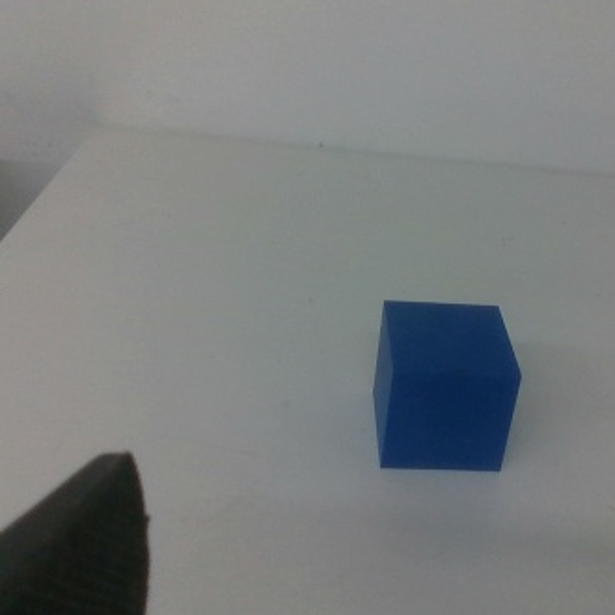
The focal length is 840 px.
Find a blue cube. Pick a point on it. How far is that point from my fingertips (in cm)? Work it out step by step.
Where the fingertips would meet: pixel (417, 495), depth ≈ 11.9 cm
Blue cube: pixel (442, 386), depth ≈ 31.8 cm
Ahead = object depth − fingertip depth = 31.8 − 11.9 = 19.9 cm
Right of the fingertips ≈ 1.6 cm
Down from the fingertips ≈ 0.7 cm
Distance = √(ahead² + right² + down²) = √(19.9² + 1.6² + 0.7²) = 20.0 cm
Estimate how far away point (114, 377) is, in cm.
38.3
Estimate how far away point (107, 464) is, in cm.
10.8
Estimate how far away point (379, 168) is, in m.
0.614
